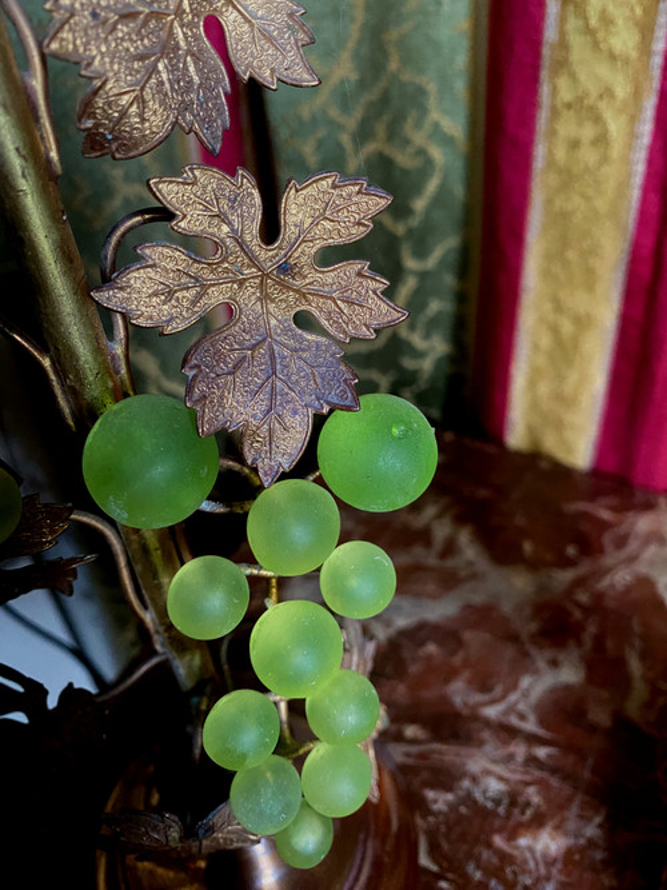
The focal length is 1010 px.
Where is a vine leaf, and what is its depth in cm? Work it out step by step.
Location: (262, 303)
Edge pixels: (240, 170), (286, 469)
Size in the image = sqrt((286 - 240)^2 + (469 - 170)^2) = 303 px
True size ≈ 5.7 cm
Distance from the camera = focal length * true size / size in the image = 1010 * 5.7 / 303 = 19.0 cm
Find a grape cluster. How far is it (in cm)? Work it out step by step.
Location: (295, 626)
Edge pixels: (179, 406), (323, 854)
Size in the image = sqrt((323 - 179)^2 + (854 - 406)^2) = 471 px
True size ≈ 9.3 cm
Distance from the camera = focal length * true size / size in the image = 1010 * 9.3 / 471 = 19.9 cm
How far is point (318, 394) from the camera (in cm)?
19.2
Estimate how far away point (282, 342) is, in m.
0.192
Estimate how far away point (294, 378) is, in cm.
19.1
